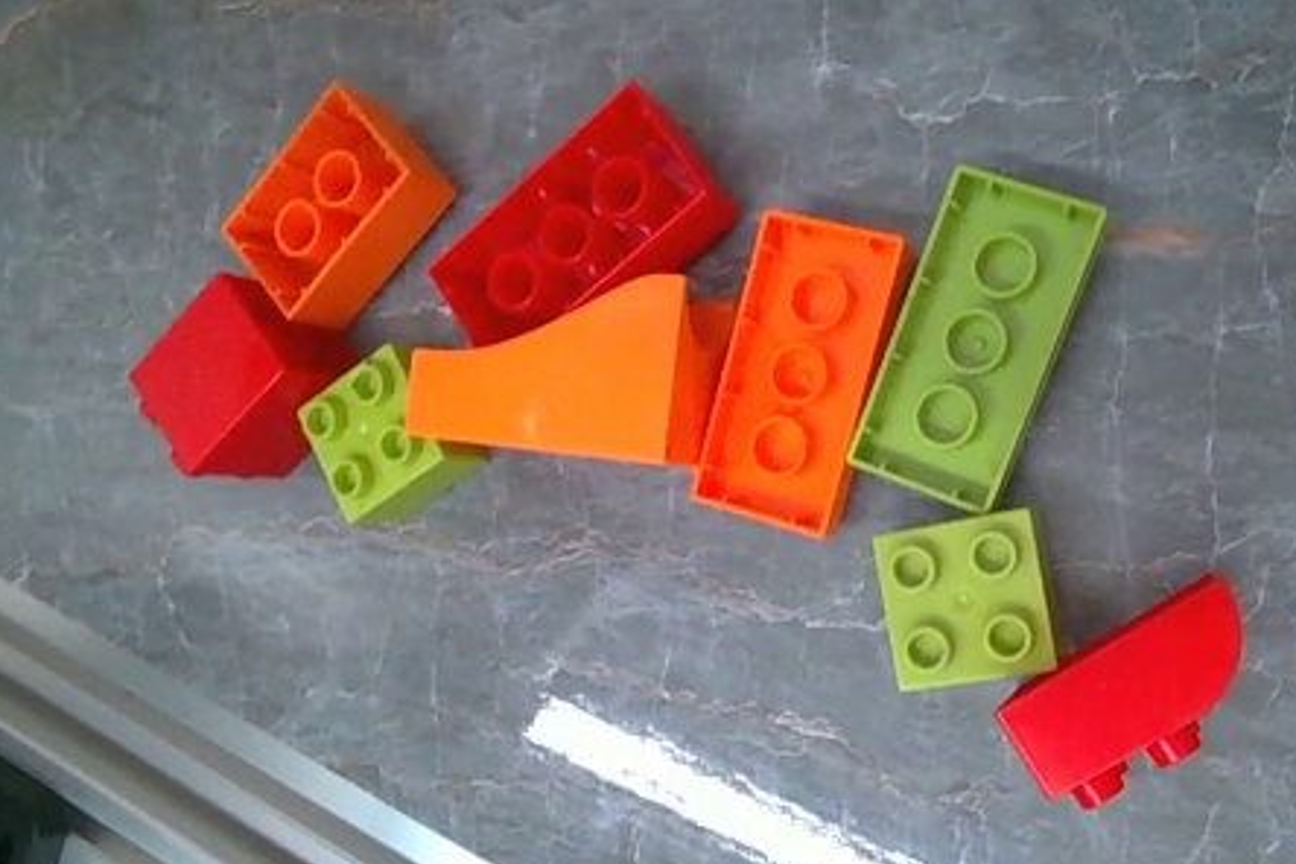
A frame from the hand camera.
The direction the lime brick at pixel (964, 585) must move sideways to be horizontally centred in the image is left.
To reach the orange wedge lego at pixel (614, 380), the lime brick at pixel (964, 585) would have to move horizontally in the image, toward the left.
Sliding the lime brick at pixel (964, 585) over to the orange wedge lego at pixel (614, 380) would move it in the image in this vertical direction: up.
